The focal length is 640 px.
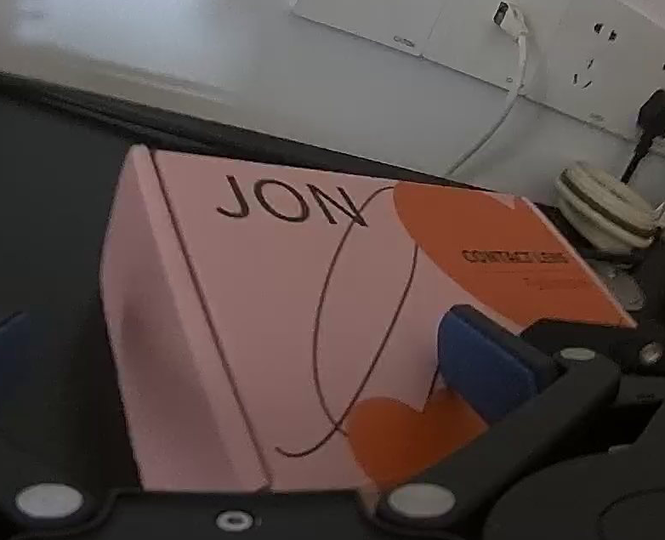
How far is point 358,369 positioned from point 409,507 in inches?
3.36

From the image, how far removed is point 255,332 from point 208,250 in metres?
0.027

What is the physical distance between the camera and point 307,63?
35.2 cm

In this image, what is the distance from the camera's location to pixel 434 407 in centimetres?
15.2

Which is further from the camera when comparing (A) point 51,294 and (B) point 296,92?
(B) point 296,92

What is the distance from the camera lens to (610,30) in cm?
38.7

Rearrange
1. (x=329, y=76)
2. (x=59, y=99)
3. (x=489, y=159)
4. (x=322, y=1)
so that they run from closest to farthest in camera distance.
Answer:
1. (x=59, y=99)
2. (x=322, y=1)
3. (x=329, y=76)
4. (x=489, y=159)

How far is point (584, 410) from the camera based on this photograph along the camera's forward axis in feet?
0.278

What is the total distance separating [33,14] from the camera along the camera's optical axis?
0.956 feet

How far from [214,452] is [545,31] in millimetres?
352

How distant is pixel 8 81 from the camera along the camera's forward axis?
272 millimetres

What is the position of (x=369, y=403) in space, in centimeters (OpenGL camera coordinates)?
(0.9, -3.1, -14.4)

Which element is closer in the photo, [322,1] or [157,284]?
[157,284]

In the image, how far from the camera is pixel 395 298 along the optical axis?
175mm

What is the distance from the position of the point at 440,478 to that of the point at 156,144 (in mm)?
262

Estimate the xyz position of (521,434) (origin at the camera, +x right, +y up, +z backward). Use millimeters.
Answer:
(25, -22, -79)

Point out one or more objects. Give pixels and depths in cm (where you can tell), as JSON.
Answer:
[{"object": "coiled cord", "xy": [605, 207]}, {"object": "pink box", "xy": [277, 317], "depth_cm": 15.1}]

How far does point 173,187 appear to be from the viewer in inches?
6.62
